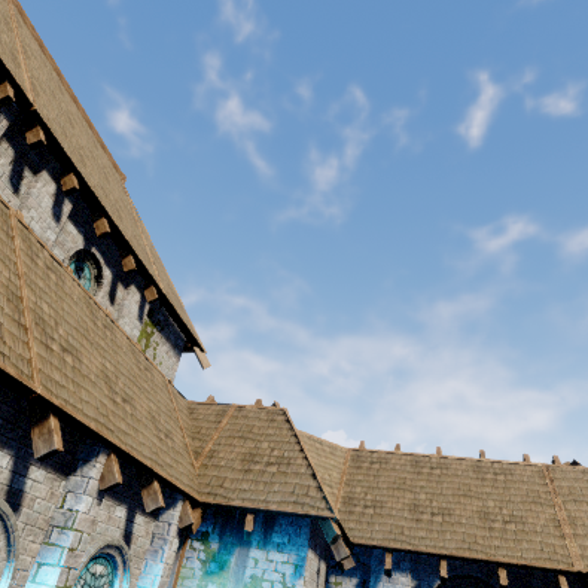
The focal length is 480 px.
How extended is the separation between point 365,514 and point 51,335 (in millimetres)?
9380

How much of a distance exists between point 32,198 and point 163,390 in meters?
5.09

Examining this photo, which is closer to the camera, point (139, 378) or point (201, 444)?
point (139, 378)

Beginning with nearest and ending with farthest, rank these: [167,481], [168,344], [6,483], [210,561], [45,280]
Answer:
[6,483], [45,280], [167,481], [210,561], [168,344]

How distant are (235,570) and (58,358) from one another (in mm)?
5897

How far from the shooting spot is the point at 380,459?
14.4m

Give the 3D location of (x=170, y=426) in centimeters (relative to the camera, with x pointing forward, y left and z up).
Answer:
(1077, 287, -312)

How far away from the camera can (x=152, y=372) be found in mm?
11672

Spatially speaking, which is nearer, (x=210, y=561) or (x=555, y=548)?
(x=210, y=561)

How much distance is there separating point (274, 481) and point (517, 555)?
6214 millimetres

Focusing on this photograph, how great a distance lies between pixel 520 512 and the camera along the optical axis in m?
11.9

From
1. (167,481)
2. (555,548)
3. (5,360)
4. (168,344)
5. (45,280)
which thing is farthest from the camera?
(168,344)

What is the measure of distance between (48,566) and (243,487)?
474 cm

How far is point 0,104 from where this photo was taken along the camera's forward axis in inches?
363

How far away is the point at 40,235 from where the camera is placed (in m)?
10.4

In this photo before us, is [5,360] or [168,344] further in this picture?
[168,344]

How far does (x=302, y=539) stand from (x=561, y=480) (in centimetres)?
826

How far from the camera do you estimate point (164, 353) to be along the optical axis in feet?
51.1

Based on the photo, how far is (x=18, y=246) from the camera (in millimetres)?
7544

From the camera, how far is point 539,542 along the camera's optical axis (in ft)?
36.1

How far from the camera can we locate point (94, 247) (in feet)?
40.5

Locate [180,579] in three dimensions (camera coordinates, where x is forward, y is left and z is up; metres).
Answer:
(9.45, 2.42, -6.12)

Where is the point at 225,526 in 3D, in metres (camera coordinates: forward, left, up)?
(9.98, 1.52, -5.18)
